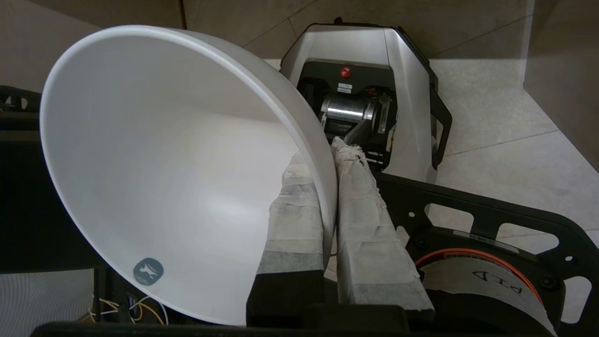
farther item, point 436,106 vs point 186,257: Point 436,106.
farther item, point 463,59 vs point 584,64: Point 463,59.
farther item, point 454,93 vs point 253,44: Point 253,44.
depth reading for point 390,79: 80.9 cm.
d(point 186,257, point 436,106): 81.5 cm.
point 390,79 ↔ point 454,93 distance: 30.0 cm.
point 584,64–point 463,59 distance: 56.3 cm.
